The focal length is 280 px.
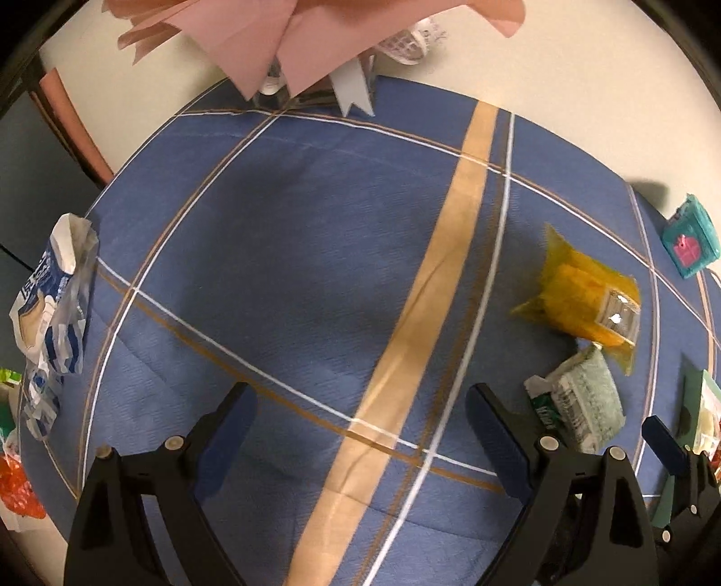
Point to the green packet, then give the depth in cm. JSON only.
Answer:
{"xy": [581, 401], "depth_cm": 11.0}

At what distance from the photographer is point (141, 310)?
0.16 m

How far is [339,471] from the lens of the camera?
0.13 meters

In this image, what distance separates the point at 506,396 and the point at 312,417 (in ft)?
0.36

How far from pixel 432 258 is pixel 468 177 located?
90mm

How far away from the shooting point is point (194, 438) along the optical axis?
0.222ft

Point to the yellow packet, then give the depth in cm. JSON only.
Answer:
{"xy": [586, 298], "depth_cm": 11.7}

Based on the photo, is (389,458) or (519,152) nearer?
(389,458)

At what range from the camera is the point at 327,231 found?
0.576ft

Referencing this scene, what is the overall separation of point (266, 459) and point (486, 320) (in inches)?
5.83

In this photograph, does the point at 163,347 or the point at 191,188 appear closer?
the point at 163,347

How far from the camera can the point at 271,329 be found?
0.15m

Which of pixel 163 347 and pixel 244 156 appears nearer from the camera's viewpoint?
pixel 163 347

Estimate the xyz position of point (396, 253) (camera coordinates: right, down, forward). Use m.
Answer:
(0.023, -0.035, 0.169)

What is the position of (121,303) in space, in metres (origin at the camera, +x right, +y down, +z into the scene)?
(-0.190, -0.005, 0.161)

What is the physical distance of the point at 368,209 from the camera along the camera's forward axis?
0.595ft

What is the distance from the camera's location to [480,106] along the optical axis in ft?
0.80

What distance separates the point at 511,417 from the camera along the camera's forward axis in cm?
7.9

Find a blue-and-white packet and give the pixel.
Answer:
(52, 311)

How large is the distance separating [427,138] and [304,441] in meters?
0.26
